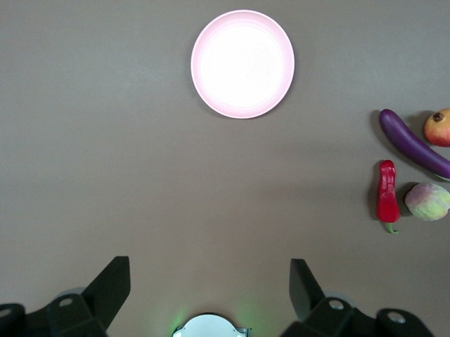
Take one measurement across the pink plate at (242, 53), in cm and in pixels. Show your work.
Real size: about 19.8 cm
Edges: (191, 64), (294, 64)
Size in the image = 294 - 191 = 103 px
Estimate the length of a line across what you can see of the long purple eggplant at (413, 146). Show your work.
Real size: about 3.9 cm
Edges: (406, 155), (420, 140)
Size in the image = sqrt((420 - 406)^2 + (155 - 140)^2) = 21 px
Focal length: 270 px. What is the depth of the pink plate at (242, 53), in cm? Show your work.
Depth = focal length * real size / size in the image = 270 * 19.8 / 103 = 51.9 cm
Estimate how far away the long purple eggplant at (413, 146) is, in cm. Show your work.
Depth = focal length * real size / size in the image = 270 * 3.9 / 21 = 50.1 cm
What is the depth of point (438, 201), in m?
0.542
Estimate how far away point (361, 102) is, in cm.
55.8
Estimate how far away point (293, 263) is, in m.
0.143
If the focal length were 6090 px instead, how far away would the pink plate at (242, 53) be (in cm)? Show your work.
Depth = focal length * real size / size in the image = 6090 * 19.8 / 103 = 1170.7 cm
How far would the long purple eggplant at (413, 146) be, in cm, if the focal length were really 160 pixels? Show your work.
Depth = focal length * real size / size in the image = 160 * 3.9 / 21 = 29.7 cm
